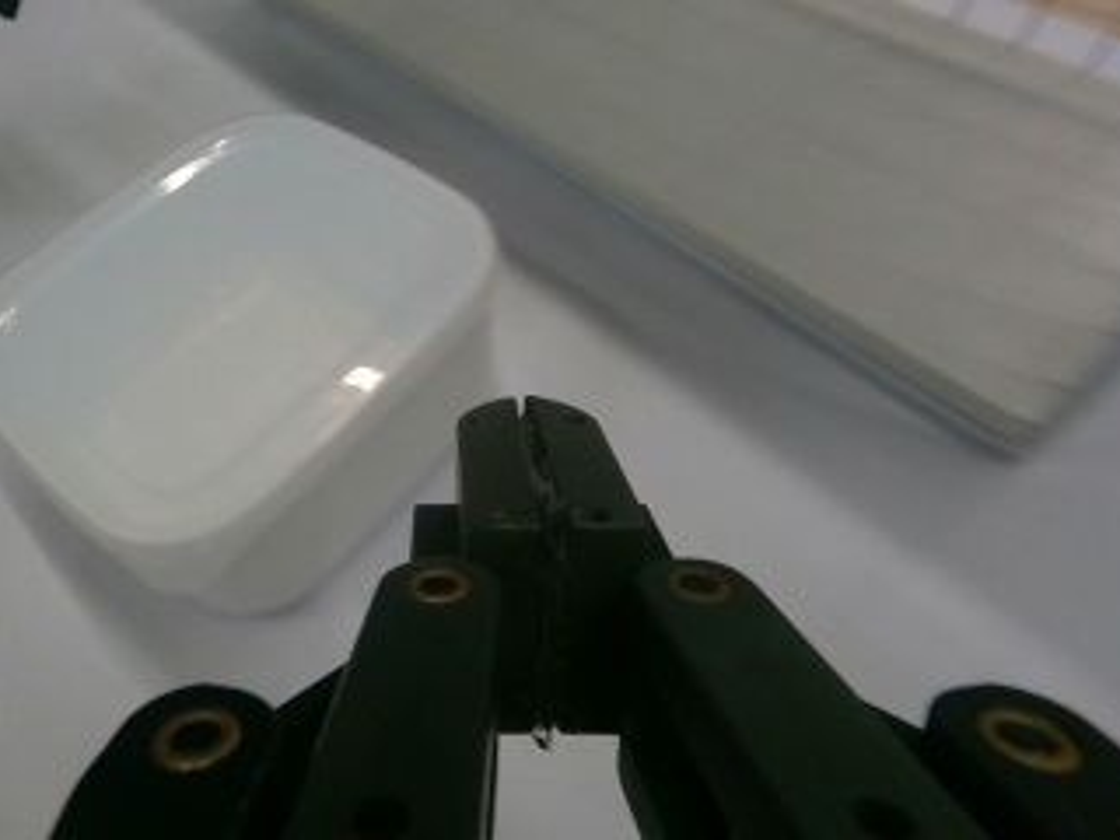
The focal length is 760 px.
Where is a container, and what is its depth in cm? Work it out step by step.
Pixel: (229, 341)
Opposite edges: (70, 518), (417, 172)
Span in pixels = √((417 - 70)² + (518 - 172)²) = 490 px
Real span ≈ 12.3 cm
Distance = focal length · real span / span in pixels = 760 · 12.3 / 490 = 19.1 cm
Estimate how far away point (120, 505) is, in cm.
16.4
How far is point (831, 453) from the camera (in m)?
0.223
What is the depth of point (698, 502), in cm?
22.0
